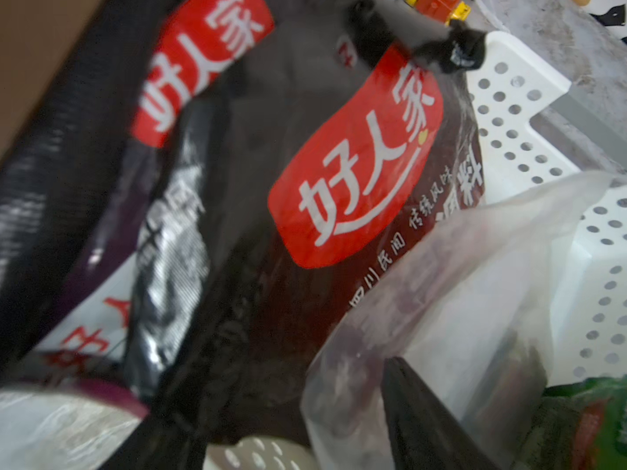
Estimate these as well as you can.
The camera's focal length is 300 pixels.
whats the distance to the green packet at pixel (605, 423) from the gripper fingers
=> 15.3 centimeters
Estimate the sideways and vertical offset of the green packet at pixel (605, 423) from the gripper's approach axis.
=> 14.1 centimeters right, 5.7 centimeters down
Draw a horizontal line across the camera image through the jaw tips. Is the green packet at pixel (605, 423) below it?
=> yes
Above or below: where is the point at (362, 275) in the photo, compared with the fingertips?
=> above
